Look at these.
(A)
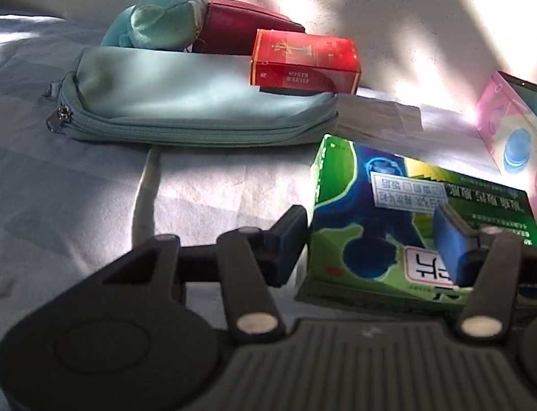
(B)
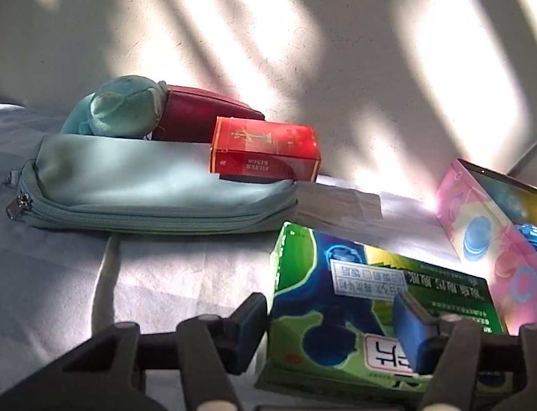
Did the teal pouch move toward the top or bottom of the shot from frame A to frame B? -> bottom
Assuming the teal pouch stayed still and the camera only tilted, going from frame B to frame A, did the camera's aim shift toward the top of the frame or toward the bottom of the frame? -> toward the bottom of the frame
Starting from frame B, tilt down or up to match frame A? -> down
